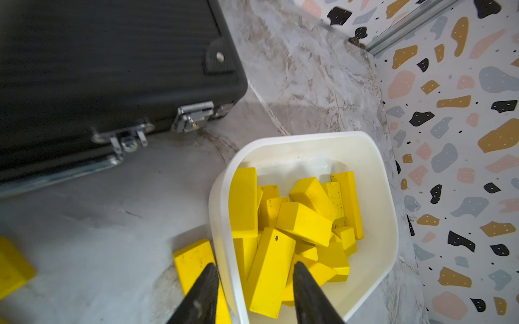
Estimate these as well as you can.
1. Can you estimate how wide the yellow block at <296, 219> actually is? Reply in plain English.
Maybe 27 mm.
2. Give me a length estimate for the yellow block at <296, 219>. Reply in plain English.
Approximately 55 mm.
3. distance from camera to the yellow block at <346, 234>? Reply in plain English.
240 mm, roughly.
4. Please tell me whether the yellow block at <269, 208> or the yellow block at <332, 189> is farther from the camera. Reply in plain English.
The yellow block at <332, 189>, I'd say.
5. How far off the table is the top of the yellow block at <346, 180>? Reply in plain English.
Its top is 32 mm up.
